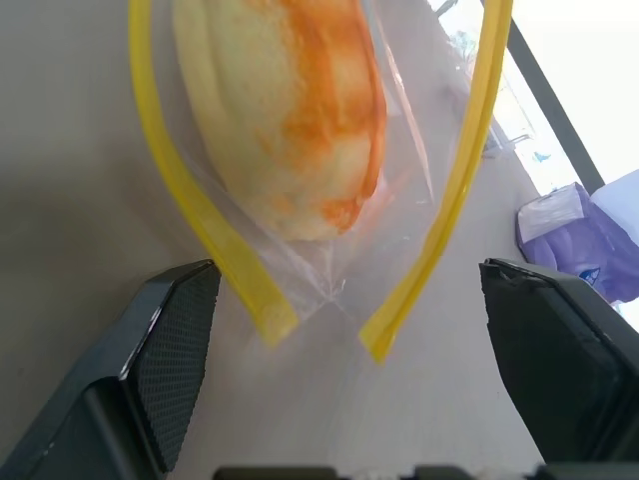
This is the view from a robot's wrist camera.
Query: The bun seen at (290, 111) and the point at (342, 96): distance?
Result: ~1.3cm
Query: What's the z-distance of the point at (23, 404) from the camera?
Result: ~6.8cm
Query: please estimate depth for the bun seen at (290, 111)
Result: ~8.7cm
